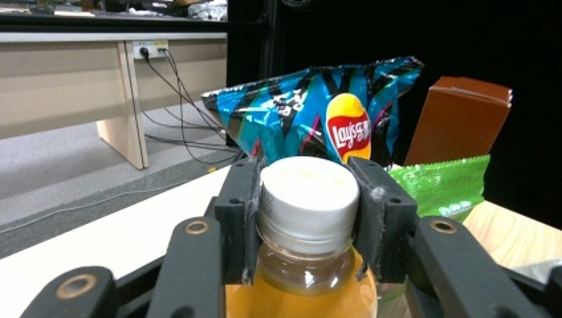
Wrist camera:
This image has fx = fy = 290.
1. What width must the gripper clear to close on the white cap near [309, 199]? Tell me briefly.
About 1.1 inches.
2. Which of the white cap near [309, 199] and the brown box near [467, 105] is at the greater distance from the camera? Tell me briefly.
That's the brown box.
